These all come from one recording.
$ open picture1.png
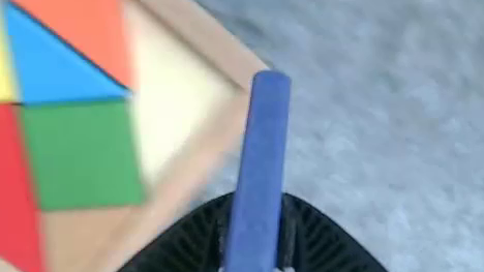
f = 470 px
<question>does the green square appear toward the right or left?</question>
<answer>left</answer>
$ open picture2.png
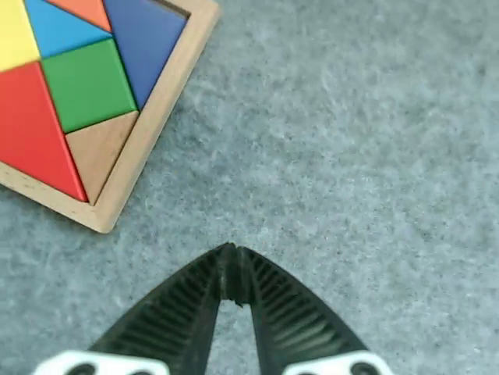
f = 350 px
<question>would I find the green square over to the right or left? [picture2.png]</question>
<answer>left</answer>
